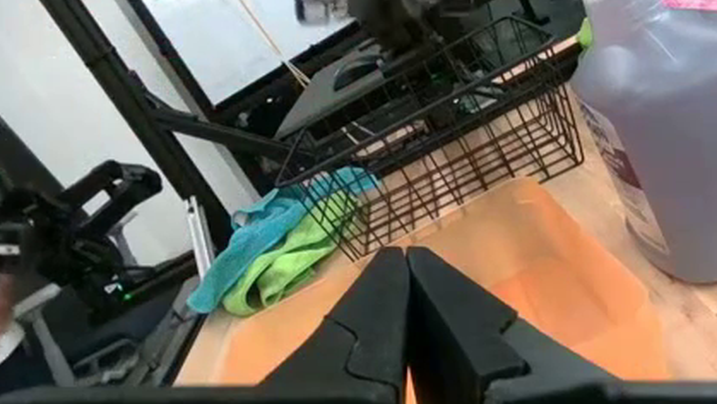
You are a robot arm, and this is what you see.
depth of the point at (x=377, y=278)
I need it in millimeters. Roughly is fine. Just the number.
90
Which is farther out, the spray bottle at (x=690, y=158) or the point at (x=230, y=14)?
point at (x=230, y=14)
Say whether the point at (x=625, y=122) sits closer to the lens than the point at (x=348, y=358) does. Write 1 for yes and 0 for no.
0
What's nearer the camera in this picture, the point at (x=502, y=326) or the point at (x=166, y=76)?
point at (x=502, y=326)
